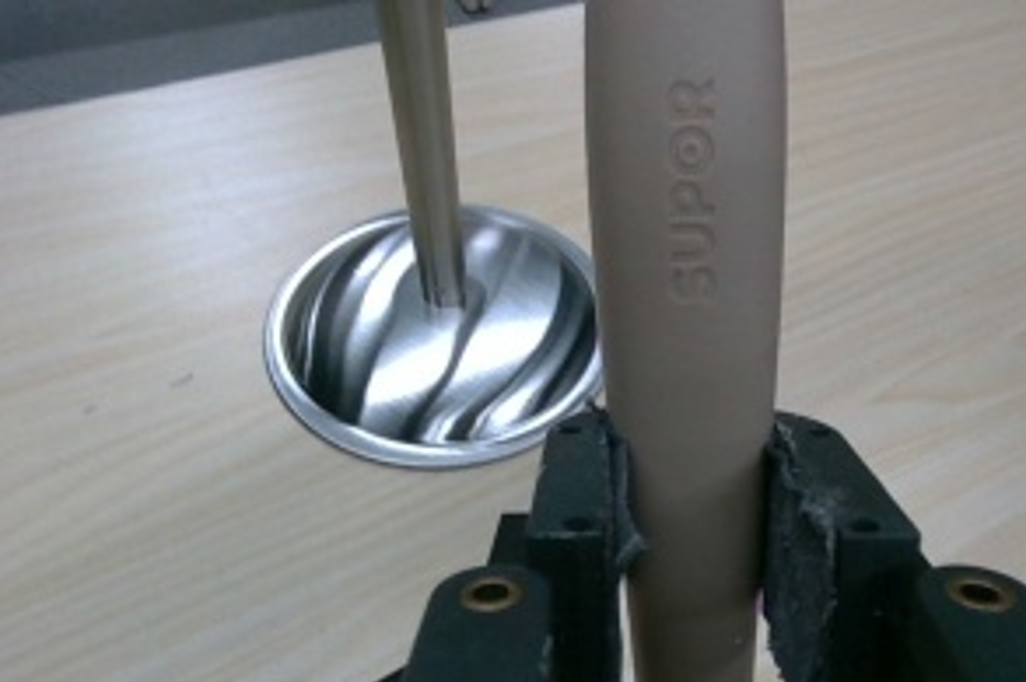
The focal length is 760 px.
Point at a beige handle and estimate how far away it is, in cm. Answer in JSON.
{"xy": [684, 61], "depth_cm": 7.9}
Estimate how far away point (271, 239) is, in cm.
34.3
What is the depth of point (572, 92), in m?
0.44
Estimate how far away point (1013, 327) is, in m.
0.37
